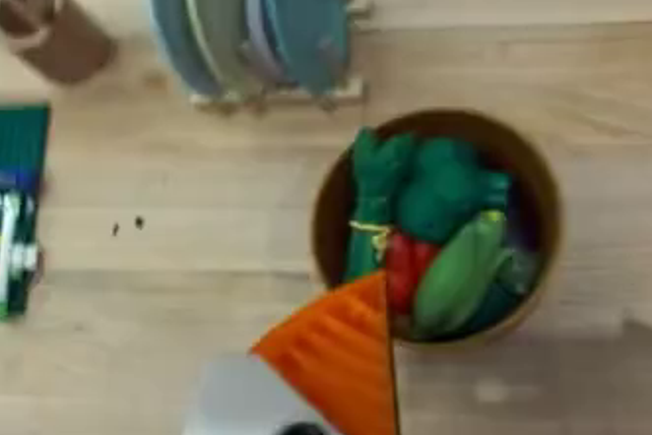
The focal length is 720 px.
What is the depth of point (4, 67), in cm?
57.2
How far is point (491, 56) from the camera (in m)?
0.51
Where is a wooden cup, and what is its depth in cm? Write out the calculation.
Pixel: (67, 46)
Edge pixels: (24, 57), (77, 4)
Size in the image = √((77 − 24)² + (57 − 4)²) = 75 px
True size ≈ 5.3 cm
Distance = focal length × true size ÷ size in the image = 720 × 5.3 ÷ 75 = 50.9 cm
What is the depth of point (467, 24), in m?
0.52
